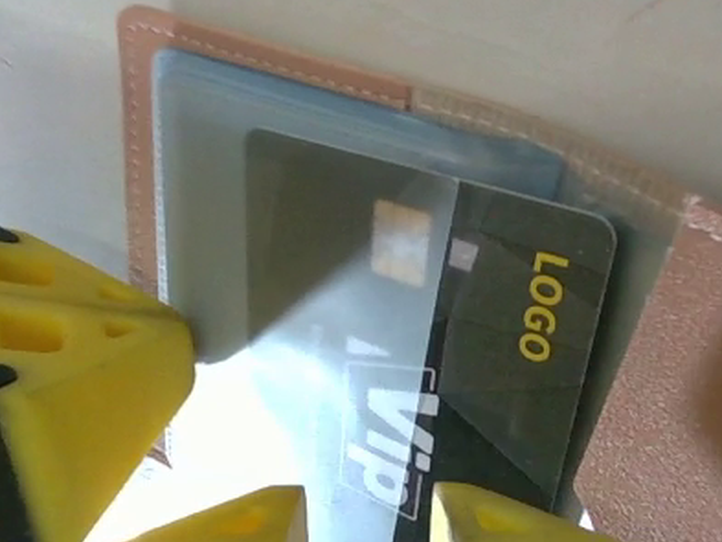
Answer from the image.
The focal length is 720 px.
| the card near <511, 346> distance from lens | 0.097 m |
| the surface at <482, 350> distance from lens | 0.099 m |
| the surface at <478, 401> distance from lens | 0.102 m |
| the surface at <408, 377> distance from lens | 0.107 m |
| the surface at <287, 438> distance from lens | 0.128 m |
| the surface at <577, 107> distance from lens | 0.092 m |
